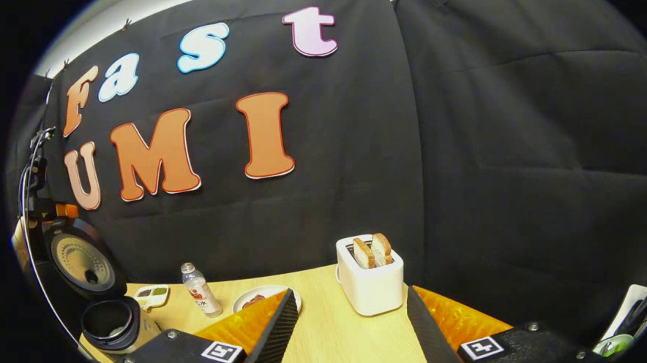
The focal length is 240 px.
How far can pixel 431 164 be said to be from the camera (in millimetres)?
792

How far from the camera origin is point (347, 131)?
0.770 m

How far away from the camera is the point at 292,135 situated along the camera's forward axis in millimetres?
739

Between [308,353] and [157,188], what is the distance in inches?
28.74

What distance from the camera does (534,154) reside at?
1.417ft

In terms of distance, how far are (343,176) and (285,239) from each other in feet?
1.059

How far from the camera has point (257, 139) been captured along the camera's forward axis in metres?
0.719

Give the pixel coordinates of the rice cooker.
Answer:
(97, 299)

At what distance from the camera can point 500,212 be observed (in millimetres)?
550

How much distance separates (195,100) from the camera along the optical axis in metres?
0.653

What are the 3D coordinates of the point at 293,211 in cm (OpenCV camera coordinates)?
(-10.1, 11.4, 78.0)

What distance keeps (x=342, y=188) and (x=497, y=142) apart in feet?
1.753

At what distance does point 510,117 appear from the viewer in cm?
48.2

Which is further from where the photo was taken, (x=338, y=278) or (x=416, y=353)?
(x=338, y=278)

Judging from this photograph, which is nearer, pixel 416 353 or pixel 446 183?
pixel 416 353

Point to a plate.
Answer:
(258, 298)

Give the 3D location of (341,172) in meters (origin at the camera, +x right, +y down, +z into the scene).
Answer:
(0.060, -0.034, 0.788)

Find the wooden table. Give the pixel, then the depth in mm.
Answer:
[346,358], 336 mm

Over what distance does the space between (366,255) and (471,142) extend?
0.520 m

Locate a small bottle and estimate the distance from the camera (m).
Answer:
(197, 289), 0.493 m

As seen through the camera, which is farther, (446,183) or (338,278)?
(446,183)

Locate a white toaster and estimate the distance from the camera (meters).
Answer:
(369, 276), 0.432 meters
